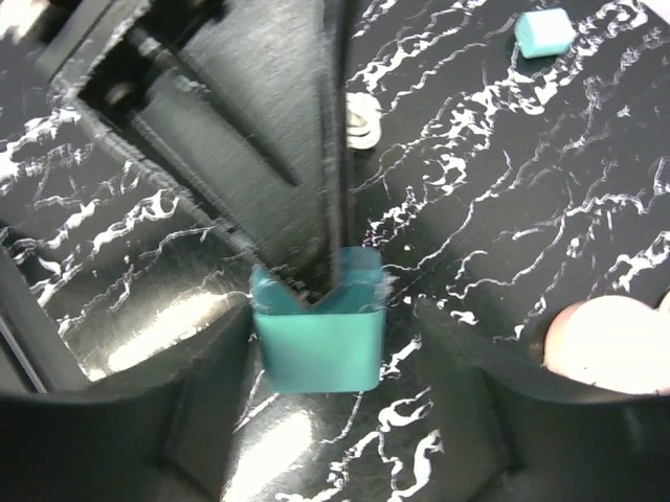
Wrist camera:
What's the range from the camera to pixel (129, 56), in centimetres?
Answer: 9.1 centimetres, roughly.
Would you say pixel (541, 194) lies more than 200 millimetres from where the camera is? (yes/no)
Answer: yes
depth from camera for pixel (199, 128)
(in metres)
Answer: Estimated at 0.102 metres.
